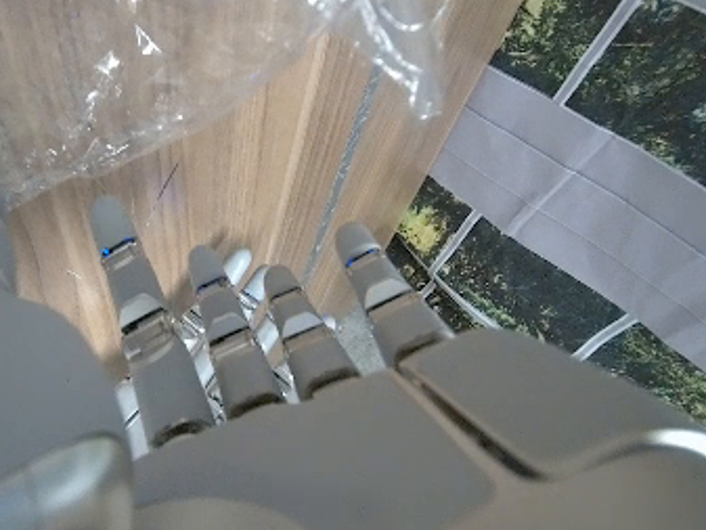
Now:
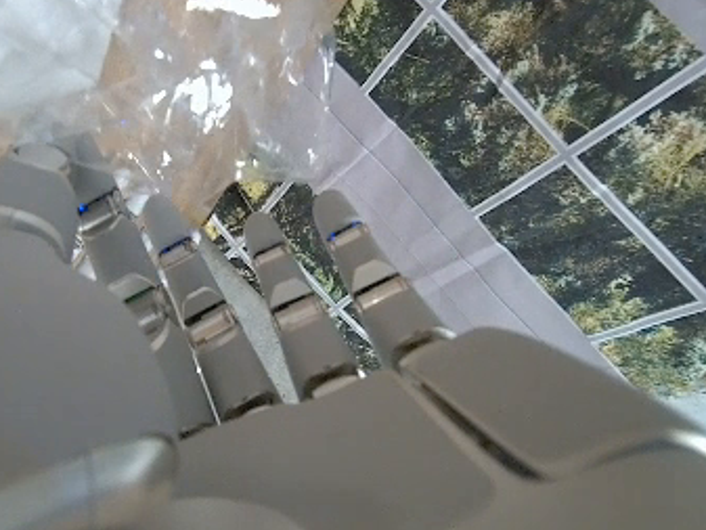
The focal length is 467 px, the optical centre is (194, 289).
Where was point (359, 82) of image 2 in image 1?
[549, 93]
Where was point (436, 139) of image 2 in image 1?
[682, 137]
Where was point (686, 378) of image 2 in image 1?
out of view
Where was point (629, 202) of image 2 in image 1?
out of view
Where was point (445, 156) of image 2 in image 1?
[701, 156]
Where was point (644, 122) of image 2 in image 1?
out of view
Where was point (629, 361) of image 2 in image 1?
out of view
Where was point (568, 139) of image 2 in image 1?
out of view
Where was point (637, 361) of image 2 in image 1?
out of view
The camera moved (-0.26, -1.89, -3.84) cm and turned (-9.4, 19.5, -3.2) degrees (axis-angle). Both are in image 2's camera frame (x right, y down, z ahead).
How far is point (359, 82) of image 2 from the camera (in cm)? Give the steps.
Match in image 1: (549, 93)
Lens distortion: small, but non-square pixels can throw off triangulation
Depth ≈ 59.2 cm
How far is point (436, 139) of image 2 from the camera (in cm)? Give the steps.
Match in image 1: (682, 137)
Lens distortion: small, but non-square pixels can throw off triangulation
Depth ≈ 56.7 cm
